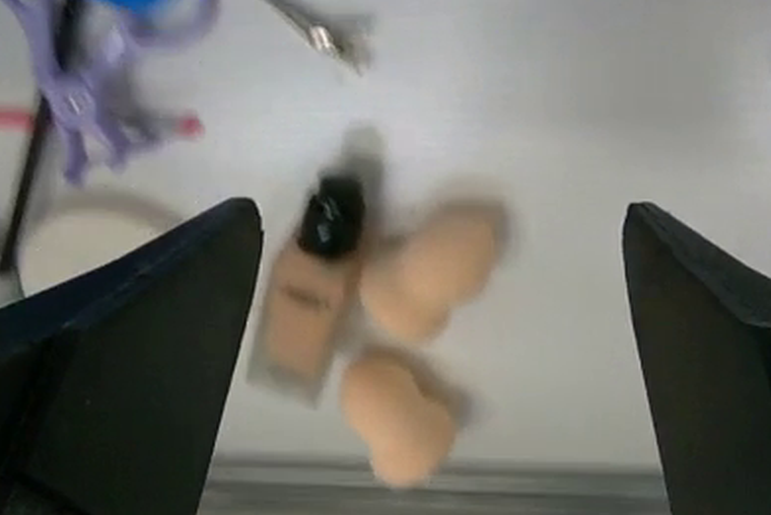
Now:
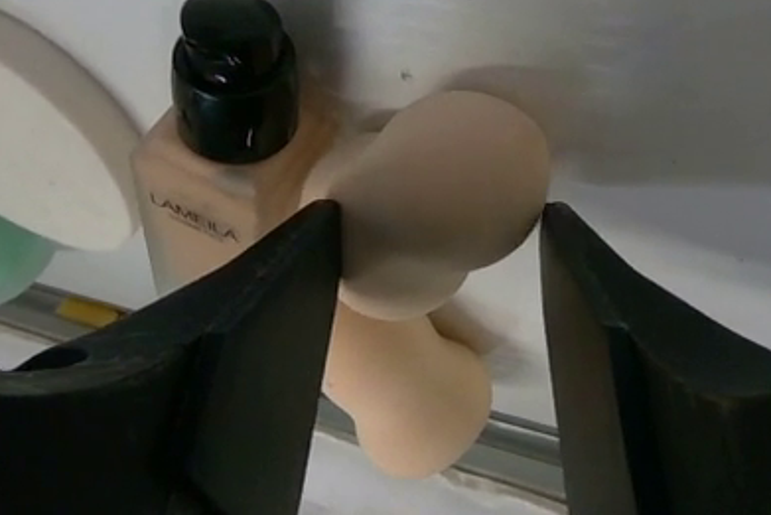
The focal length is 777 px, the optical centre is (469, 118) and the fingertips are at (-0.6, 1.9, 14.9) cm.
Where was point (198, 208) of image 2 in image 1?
[309, 290]
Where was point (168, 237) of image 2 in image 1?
[278, 316]
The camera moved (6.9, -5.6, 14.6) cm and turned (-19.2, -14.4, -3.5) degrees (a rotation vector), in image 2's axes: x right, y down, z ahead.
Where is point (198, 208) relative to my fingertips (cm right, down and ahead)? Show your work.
Same point in image 1: (309, 290)
Lens distortion: small
Without the rotation = (309, 290) rotated by (19.2, 14.4, 3.5) degrees = (507, 21)
Disparity in x = 507 − 198 = 309 px
Pixels from centre = 507 − 469 = 38 px
Depth = (focal length × move right − pixels from centre × move ahead) / disparity = (777 × 6.9 − 38 × 14.6) / 309 = (5361.3 − 554.8) / 309 = 4806.5 / 309 = 15.6 cm
Right of the camera = (x − centre x) × depth / focal length = (198 − 469) × 15.6 / 777 = -5.4 cm
Down from the camera = (y − centre y) × depth / focal length = (208 − 118) × 15.6 / 777 = 1.8 cm
From the fingertips = (right, down, depth) − fingertips = (-5.4, 1.8, 15.6) − (-0.6, 1.9, 14.9) = (-4.8, -0.1, 0.7) cm
Between the fingers? maybe
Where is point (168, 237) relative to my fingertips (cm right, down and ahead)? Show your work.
Same point in image 1: (278, 316)
Lens distortion: small
Without the rotation = (278, 316) rotated by (19.2, 14.4, 3.5) degrees = (478, 43)
Disparity in x = 478 − 168 = 310 px
Pixels from centre = 478 − 469 = 9 px
Depth = (focal length × move right − pixels from centre × move ahead) / disparity = (777 × 6.9 − 9 × 14.6) / 310 = (5361.3 − 131.4) / 310 = 5229.9 / 310 = 16.9 cm
Right of the camera = (x − centre x) × depth / focal length = (168 − 469) × 16.9 / 777 = -6.5 cm
Down from the camera = (y − centre y) × depth / focal length = (237 − 118) × 16.9 / 777 = 2.6 cm
From the fingertips = (right, down, depth) − fingertips = (-6.5, 2.6, 16.9) − (-0.6, 1.9, 14.9) = (-5.9, 0.7, 2.0) cm
Between the fingers? no
